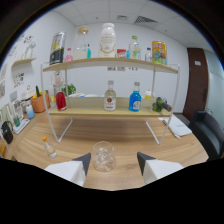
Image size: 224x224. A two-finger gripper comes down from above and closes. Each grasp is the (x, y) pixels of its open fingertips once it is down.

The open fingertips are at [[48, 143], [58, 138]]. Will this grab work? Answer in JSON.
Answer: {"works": false, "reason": "finger_hits_object"}

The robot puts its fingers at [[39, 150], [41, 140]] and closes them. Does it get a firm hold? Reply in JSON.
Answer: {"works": false, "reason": "misses"}

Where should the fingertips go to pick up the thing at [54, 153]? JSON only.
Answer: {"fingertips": [[42, 146], [51, 142]]}

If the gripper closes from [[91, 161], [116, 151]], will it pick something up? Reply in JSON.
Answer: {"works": true}

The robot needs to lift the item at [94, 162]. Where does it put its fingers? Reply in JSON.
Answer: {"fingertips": [[89, 157], [118, 155]]}

